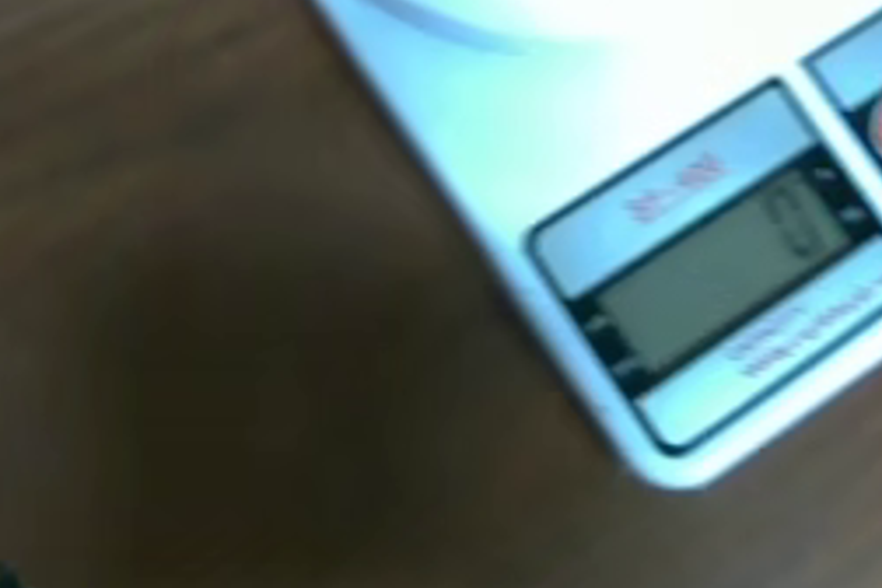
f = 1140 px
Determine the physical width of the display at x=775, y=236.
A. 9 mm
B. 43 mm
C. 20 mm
C.

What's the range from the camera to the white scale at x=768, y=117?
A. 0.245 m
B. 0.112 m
A.

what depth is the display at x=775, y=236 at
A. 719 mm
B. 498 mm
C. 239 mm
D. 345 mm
C.

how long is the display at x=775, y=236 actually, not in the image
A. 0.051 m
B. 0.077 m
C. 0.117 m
A.

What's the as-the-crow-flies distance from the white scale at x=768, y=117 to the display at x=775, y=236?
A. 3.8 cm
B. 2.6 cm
B.

